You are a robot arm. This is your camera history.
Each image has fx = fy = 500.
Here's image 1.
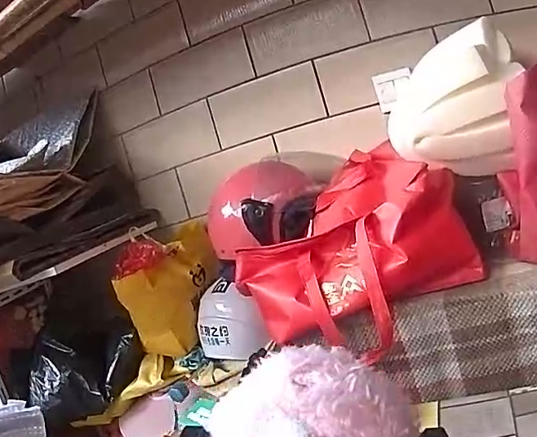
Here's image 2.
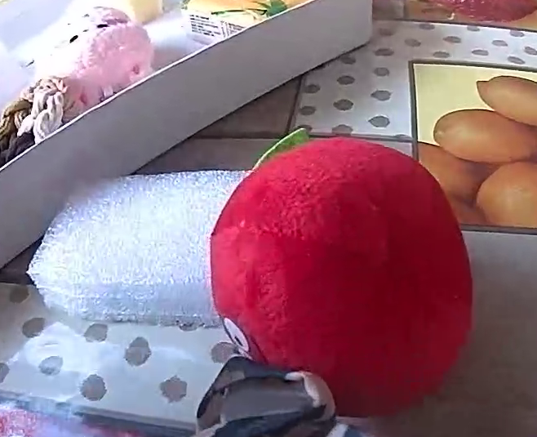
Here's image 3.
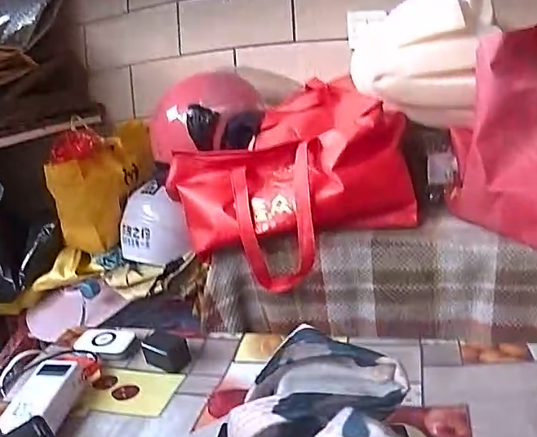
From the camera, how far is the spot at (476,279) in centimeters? 71.4 centimeters
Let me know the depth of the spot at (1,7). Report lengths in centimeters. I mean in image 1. 88.4 centimeters
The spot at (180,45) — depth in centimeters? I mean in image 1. 118.9 centimeters
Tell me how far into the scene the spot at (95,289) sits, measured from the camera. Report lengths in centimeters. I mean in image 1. 126.1 centimeters
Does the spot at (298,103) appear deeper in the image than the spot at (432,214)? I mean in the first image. Yes
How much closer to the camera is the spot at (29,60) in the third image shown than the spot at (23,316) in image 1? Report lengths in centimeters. 16.0 centimeters
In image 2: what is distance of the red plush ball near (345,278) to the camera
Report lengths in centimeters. 9.5 centimeters
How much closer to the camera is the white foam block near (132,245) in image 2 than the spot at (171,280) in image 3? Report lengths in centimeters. 80.3 centimeters
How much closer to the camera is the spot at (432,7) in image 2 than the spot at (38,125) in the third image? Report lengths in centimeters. 68.8 centimeters
